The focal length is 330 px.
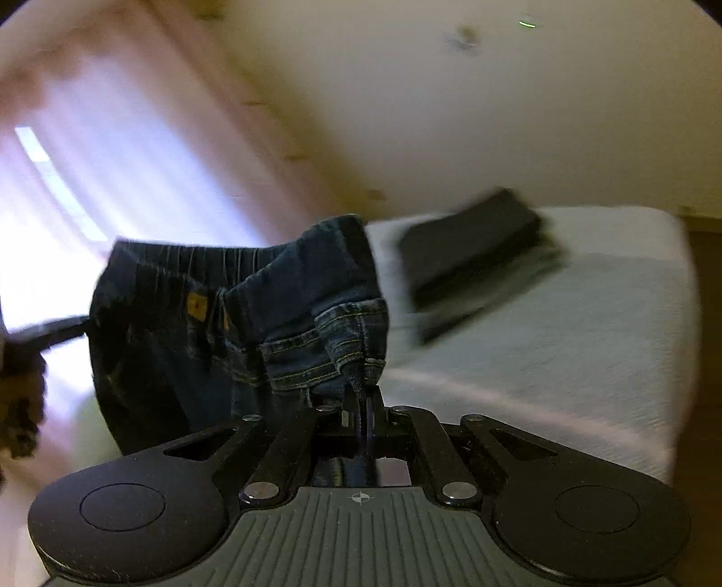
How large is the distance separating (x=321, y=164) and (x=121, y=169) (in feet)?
4.217

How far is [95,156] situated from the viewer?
1323 millimetres

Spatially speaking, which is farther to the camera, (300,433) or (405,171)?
(405,171)

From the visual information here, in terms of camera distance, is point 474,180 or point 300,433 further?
point 474,180

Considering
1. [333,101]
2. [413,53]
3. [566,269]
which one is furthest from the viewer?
[333,101]

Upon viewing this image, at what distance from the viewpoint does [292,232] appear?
2.030 metres

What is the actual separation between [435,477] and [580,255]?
63.6cm

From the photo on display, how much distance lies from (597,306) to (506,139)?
3.981 feet

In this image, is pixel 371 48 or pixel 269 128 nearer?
pixel 371 48

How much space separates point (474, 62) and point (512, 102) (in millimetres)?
241

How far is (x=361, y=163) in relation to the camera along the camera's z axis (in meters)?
1.956

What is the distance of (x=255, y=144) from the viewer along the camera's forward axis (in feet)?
6.007

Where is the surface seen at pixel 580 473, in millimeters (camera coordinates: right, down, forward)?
(50, 35, 55)

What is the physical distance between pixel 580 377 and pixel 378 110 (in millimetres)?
1677

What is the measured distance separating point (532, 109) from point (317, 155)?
4.655ft

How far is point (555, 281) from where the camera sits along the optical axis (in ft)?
1.738

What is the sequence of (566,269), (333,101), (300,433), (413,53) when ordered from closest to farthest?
(300,433), (566,269), (413,53), (333,101)

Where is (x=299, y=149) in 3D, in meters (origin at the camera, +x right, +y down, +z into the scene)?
(-0.338, -1.050, 1.980)

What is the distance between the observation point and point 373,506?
5.5cm

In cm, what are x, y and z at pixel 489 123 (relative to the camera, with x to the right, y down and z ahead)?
(63.7, -87.3, 129.5)

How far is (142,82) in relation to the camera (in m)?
1.335

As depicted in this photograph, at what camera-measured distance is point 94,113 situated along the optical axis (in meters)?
1.239

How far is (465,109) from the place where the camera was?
1.311 meters
